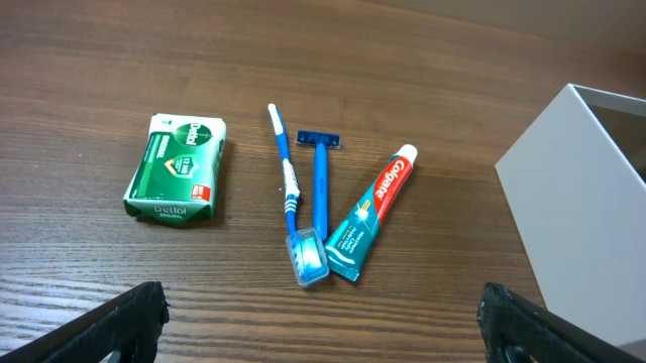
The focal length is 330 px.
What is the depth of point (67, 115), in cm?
27.5
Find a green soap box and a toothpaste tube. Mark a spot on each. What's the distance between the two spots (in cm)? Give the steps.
Green soap box: pixel (169, 196), depth: about 21.5 cm
Toothpaste tube: pixel (348, 243), depth: about 23.6 cm
Difference across the image: about 12.5 cm
Depth difference = 23.6 - 21.5 = 2.1 cm
Distance = sqrt(difference across the image^2 + depth difference^2) = sqrt(12.5^2 + 2.1^2) = 12.7 cm
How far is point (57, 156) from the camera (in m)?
0.25
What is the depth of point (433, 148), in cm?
33.8
